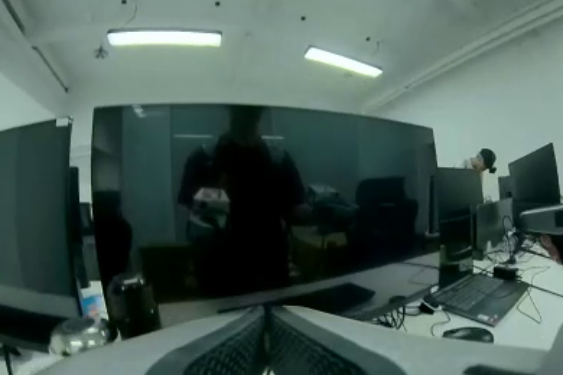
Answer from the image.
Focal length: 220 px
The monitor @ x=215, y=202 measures 26.2 cm across.
